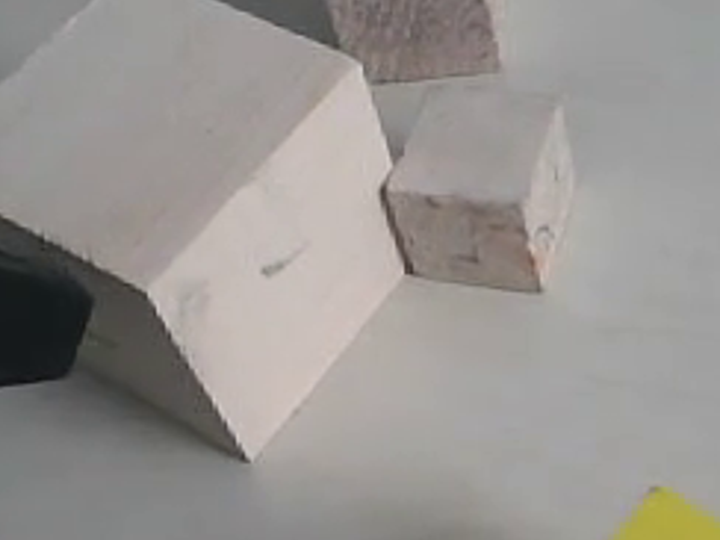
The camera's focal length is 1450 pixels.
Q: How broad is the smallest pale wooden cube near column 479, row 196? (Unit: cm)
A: 5
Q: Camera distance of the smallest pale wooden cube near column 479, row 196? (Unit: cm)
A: 38
